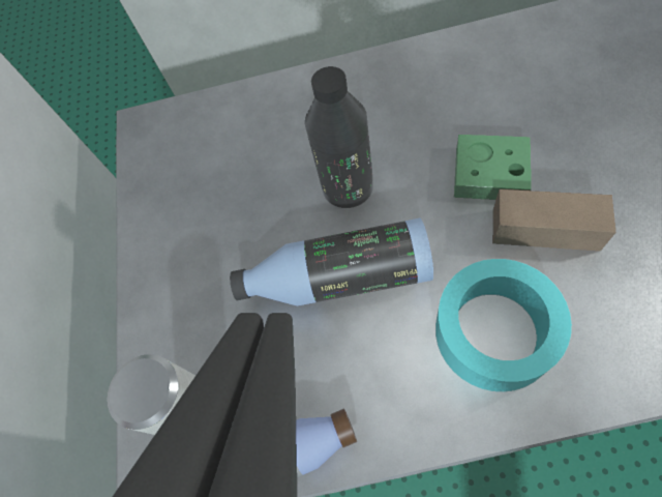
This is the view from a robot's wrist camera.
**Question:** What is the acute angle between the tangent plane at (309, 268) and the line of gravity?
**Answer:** approx. 70 degrees

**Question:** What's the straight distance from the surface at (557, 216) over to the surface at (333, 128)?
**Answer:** approx. 22.8 centimetres

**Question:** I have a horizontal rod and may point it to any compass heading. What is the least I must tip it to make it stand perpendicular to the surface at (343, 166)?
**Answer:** approx. 0 degrees

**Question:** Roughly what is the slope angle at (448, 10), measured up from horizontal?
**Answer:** approx. 90 degrees

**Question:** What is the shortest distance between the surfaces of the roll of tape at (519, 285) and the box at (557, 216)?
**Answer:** approx. 3.8 centimetres

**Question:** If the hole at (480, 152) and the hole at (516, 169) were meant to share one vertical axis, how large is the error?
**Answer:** approx. 4.2 centimetres

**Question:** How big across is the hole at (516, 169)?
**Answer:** approx. 1.6 centimetres

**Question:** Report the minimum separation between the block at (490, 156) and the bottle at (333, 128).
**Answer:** approx. 8.9 centimetres

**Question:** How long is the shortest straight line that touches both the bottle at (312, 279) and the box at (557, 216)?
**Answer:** approx. 7.2 centimetres

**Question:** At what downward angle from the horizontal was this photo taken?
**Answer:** approx. 63 degrees

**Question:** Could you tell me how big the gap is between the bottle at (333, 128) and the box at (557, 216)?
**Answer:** approx. 13.1 centimetres

